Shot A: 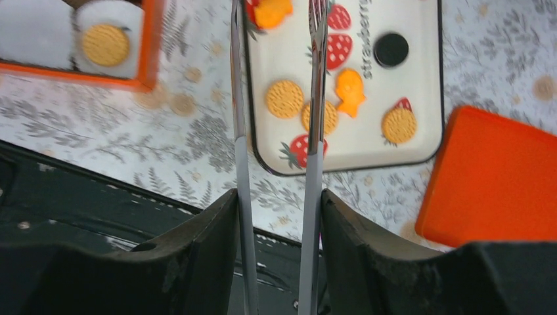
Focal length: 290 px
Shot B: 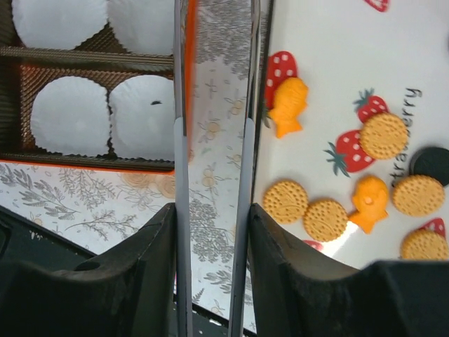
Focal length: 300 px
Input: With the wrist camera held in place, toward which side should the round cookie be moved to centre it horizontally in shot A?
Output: left
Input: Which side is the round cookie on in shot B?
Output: right
